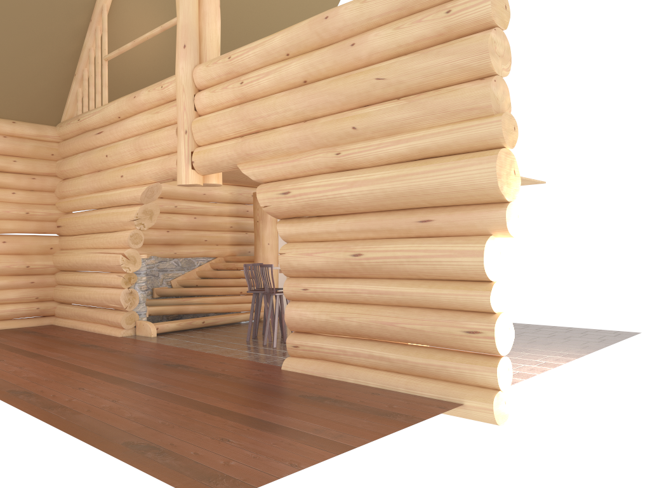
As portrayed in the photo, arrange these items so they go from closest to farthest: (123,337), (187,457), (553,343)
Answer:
(187,457) < (553,343) < (123,337)

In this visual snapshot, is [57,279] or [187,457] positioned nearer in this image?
[187,457]

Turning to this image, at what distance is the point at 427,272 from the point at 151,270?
7.96 meters

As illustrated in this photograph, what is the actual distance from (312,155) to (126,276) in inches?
205

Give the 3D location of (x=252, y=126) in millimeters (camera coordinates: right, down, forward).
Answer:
(-1010, -1642, 7893)

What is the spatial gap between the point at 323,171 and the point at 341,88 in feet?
3.40

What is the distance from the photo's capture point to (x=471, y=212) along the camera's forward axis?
18.3ft

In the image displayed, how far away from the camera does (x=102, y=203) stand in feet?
36.2

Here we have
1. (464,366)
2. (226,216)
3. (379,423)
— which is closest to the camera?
(379,423)

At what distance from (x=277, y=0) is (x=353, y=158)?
350 inches

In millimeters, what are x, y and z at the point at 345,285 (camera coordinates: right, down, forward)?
(242, 489, 6615)

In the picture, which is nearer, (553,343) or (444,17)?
(444,17)

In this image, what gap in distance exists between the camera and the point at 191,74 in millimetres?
8884

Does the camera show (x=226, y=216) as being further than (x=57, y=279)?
Yes

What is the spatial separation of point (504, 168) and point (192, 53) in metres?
5.67

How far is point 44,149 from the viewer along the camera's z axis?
1227 cm

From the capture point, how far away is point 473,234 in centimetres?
563

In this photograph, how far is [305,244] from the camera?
281 inches

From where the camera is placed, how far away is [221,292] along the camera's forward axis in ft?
41.1

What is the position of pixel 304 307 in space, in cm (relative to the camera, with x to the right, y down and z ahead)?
(-26, 79, 708)

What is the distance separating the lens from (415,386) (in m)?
5.85

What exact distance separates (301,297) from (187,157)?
324 cm

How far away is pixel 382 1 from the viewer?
248 inches
